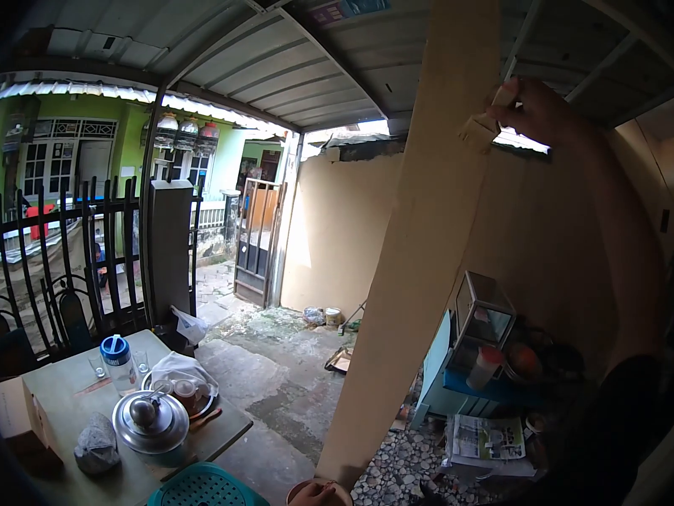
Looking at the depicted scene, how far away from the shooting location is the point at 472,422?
134.9 centimetres

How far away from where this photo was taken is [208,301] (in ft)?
13.748

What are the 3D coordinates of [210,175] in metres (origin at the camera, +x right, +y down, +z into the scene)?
(-3.222, -1.933, 5.799)

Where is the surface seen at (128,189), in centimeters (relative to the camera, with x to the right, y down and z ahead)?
(-138.1, -40.2, 125.0)

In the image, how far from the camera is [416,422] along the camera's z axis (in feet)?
5.550

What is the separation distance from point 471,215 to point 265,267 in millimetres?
3796

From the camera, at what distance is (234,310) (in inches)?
157.07

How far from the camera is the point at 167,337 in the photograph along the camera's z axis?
167.4 centimetres

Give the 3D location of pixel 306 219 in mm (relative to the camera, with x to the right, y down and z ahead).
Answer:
(-401, -432, 3338)

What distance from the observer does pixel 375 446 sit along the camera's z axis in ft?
1.724

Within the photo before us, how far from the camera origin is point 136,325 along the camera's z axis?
1545 mm

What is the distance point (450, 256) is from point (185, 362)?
3.619 feet

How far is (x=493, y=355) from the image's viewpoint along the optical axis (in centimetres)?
132.6

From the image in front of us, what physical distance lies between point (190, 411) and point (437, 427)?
194.7cm

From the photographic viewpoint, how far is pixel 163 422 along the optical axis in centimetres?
51.2

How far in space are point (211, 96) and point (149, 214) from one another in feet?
3.699

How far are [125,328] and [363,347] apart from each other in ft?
6.480
